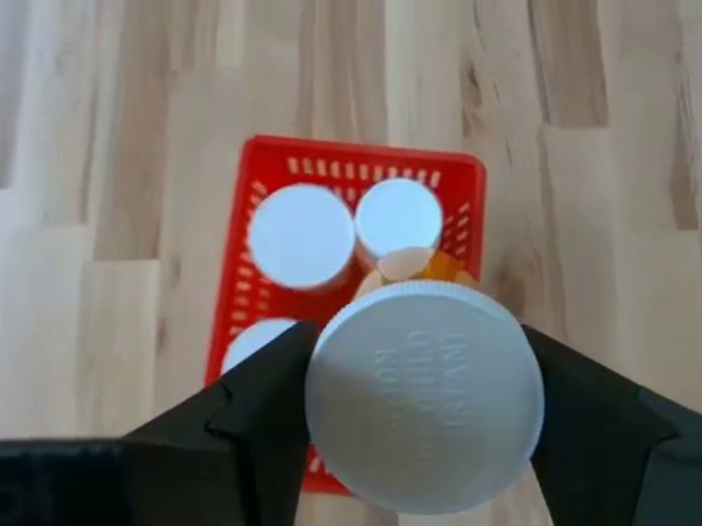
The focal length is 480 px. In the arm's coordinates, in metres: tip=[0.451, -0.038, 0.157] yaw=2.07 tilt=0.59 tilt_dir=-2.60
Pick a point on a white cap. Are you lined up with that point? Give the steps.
White cap: at (424, 395)
Where the gripper would land: (419, 349)
Offset right in the picture ≈ -0.001 m
Offset up in the picture ≈ -0.010 m
Picture right, in the arm's axes = (cos(yaw), sin(yaw)) = (cos(2.07), sin(2.07)) = (-0.479, 0.878)
Picture up, in the arm's axes = (-sin(yaw), cos(yaw)) = (-0.878, -0.479)
Move = offset right * picture right + offset up * picture up = -0.001 * (-0.479, 0.878) + (-0.010) * (-0.878, -0.479) = (0.009, 0.004) m
Target = tip + move = (0.451, -0.038) + (0.009, 0.004) = (0.460, -0.034) m
Distance to move = sqrt(0.009^2 + 0.004^2) = 0.010 m
Lined up (within 0.02 m)? 0.010 < 0.02, so yes
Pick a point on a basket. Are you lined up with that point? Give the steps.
Basket: at (465, 173)
Where the gripper would land: (419, 349)
Offset right in the picture ≈ 0.029 m
Offset up in the picture ≈ 0.088 m
Picture right, in the arm's axes = (cos(yaw), sin(yaw)) = (cos(2.07), sin(2.07)) = (-0.479, 0.878)
Picture up, in the arm's axes = (-sin(yaw), cos(yaw)) = (-0.878, -0.479)
Move = offset right * picture right + offset up * picture up = 0.029 * (-0.479, 0.878) + 0.088 * (-0.878, -0.479) = (-0.091, -0.017) m
Target = tip + move = (0.451, -0.038) + (-0.091, -0.017) = (0.360, -0.055) m
Distance to move = sqrt((-0.091)^2 + (-0.017)^2) = 0.093 m
Lined up (within 0.02 m)? 0.093 >= 0.02, so no
